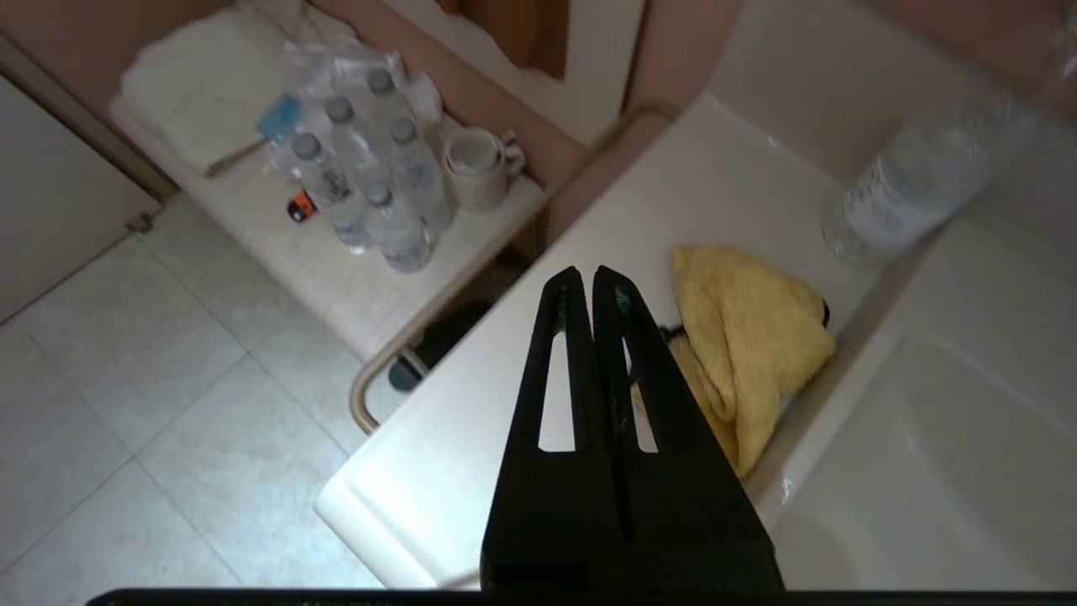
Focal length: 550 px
Which direction on screen, down or up, brings the towel located at column 753, row 346 to the white mug? -> Up.
The white mug stays put; if you carried the towel located at column 753, row 346 there, would you move it right or left across the image? -> Left.
To reach the white mug, which is stationary, would the towel located at column 753, row 346 move closer to the camera or farther from the camera? -> Farther.
Would the gripper, opening to 10 centimeters, be wide enough for the white mug? -> No.
